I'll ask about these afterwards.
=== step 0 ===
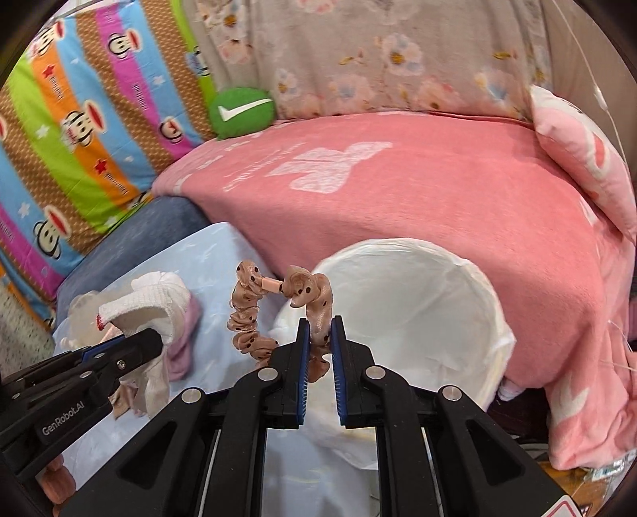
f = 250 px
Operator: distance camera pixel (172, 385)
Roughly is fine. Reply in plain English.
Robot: Pixel (172, 385) appears at a camera distance of 24 centimetres.
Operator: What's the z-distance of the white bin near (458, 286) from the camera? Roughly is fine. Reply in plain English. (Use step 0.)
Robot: The distance between the lens and the white bin near (458, 286) is 28 centimetres.
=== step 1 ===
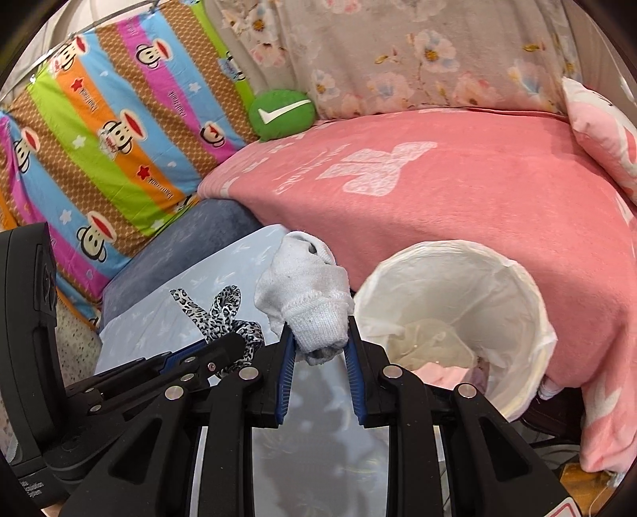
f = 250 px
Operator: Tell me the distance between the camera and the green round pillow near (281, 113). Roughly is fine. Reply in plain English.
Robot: The camera sees the green round pillow near (281, 113) at a depth of 108 centimetres.
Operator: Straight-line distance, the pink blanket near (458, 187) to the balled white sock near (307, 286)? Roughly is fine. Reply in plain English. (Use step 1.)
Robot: The vector from the pink blanket near (458, 187) to the balled white sock near (307, 286) has a length of 37 centimetres.
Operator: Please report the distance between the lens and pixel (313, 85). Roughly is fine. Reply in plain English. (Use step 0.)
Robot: The camera's distance to pixel (313, 85) comes out to 87 centimetres.
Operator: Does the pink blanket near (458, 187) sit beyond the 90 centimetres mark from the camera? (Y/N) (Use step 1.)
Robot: N
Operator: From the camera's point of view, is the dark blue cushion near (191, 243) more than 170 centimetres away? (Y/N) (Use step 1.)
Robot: N
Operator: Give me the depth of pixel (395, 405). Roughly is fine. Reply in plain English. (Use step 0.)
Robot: The camera sees pixel (395, 405) at a depth of 6 centimetres.
